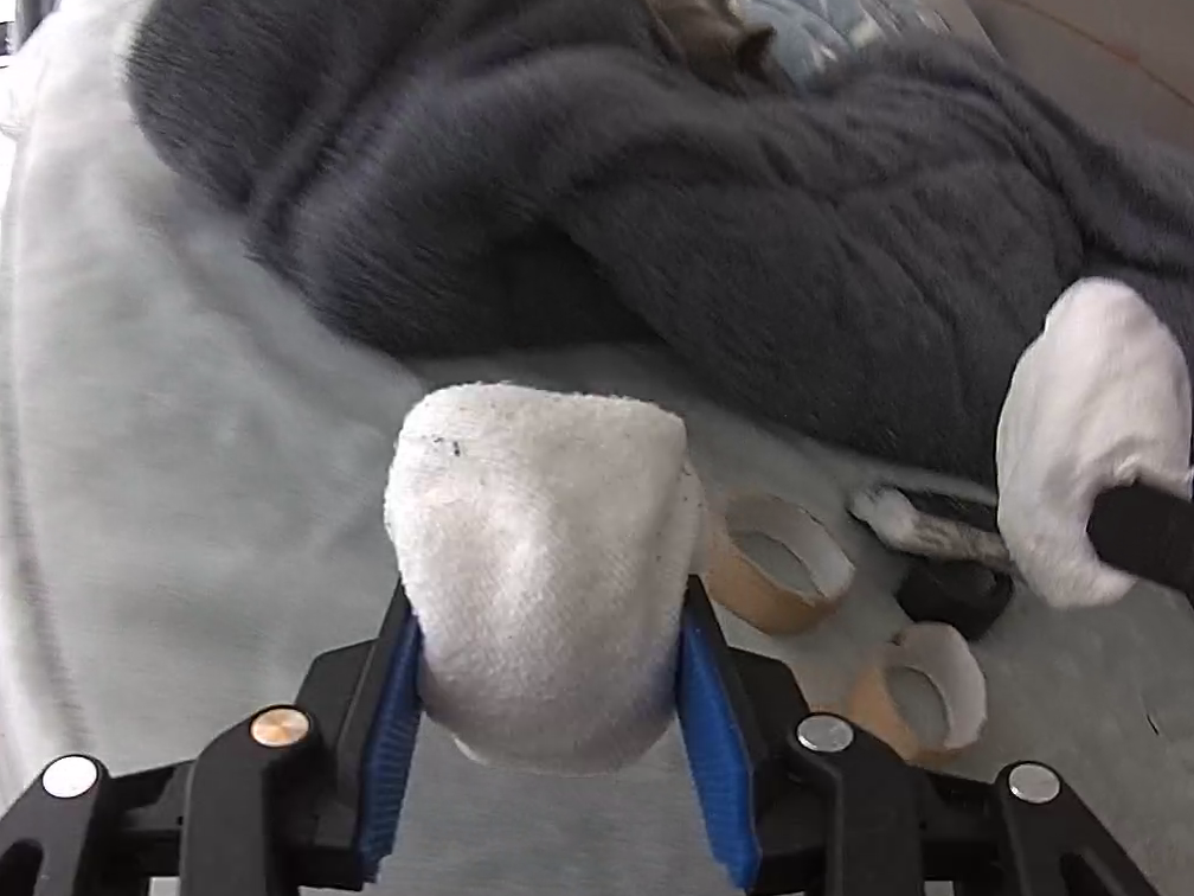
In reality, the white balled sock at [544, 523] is 0.042 m wide.
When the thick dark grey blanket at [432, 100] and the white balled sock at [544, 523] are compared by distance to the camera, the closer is the white balled sock.
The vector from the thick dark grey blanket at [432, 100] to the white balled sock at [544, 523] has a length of 0.177 m.
